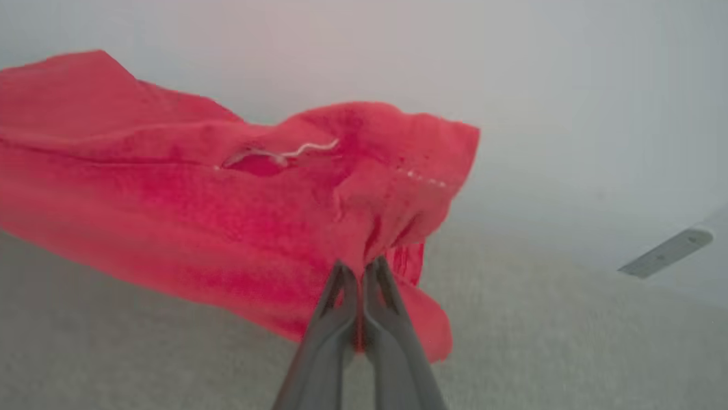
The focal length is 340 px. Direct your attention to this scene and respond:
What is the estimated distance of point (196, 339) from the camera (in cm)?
20.1

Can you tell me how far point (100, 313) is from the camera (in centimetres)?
20.1

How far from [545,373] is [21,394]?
313 mm

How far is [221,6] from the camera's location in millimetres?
300

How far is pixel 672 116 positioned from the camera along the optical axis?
298 millimetres

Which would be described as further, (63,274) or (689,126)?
(689,126)

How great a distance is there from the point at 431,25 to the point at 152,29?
281 mm

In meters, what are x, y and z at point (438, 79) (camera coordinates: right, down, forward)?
(0.070, -0.118, 0.317)

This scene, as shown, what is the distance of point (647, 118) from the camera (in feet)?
1.003

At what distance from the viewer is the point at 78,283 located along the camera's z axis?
21.0 centimetres

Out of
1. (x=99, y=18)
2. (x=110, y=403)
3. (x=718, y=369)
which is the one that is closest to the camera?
(x=110, y=403)

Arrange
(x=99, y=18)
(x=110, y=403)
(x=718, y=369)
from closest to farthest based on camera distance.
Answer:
(x=110, y=403) → (x=718, y=369) → (x=99, y=18)

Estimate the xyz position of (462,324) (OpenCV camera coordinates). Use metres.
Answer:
(0.067, 0.082, 0.233)

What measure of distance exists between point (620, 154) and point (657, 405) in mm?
229

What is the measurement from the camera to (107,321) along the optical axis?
19.9 centimetres

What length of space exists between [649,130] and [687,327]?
0.174 metres

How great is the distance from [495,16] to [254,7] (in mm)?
206

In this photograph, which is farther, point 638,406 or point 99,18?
point 99,18

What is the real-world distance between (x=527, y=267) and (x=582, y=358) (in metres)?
0.071

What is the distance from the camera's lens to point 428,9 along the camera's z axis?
0.269 m

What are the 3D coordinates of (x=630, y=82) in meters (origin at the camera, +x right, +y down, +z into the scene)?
(0.224, -0.103, 0.283)

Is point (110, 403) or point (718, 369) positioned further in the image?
point (718, 369)

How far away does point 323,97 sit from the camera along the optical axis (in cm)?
36.0
